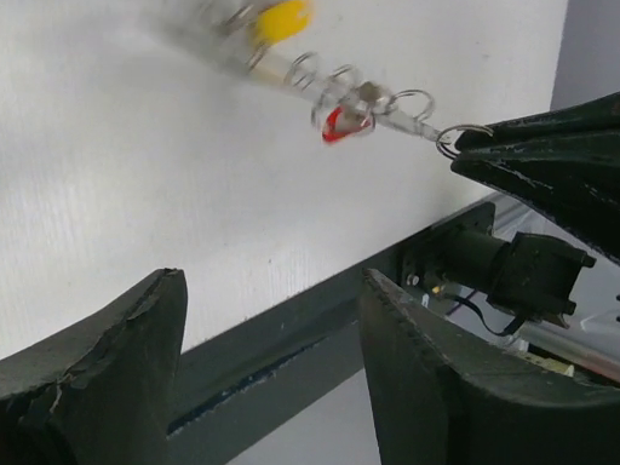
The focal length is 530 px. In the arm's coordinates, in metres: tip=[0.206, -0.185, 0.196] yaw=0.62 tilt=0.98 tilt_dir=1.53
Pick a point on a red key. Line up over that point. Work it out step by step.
Red key: pixel (345, 122)
Going straight down, the gripper lands at: (60, 212)
Gap right in the picture: about 0.219 m
Gap up in the picture: about 0.047 m
Picture right, in the arm's axes = (cos(yaw), sin(yaw)) = (cos(0.62), sin(0.62)) = (0.814, 0.581)
Picture up, in the arm's axes = (-sin(yaw), cos(yaw)) = (-0.581, 0.814)
Move = gap right * picture right + gap up * picture up = 0.219 * (0.814, 0.581) + 0.047 * (-0.581, 0.814) = (0.151, 0.165) m
New position = tip + move = (0.206, -0.185) + (0.151, 0.165) = (0.357, -0.020) m
Length of the move = sqrt(0.151^2 + 0.165^2) = 0.224 m
Lined up before the move (within 0.02 m)? 0.224 >= 0.02, so no
